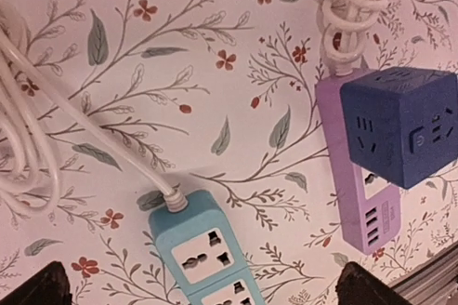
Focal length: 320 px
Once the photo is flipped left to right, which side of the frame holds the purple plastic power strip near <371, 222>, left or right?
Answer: Left
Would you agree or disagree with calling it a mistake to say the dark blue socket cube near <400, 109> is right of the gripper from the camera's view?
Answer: Disagree
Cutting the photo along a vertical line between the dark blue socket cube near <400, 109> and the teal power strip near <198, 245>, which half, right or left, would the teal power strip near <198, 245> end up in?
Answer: Left
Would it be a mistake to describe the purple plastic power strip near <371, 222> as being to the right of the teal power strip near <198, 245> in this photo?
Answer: No
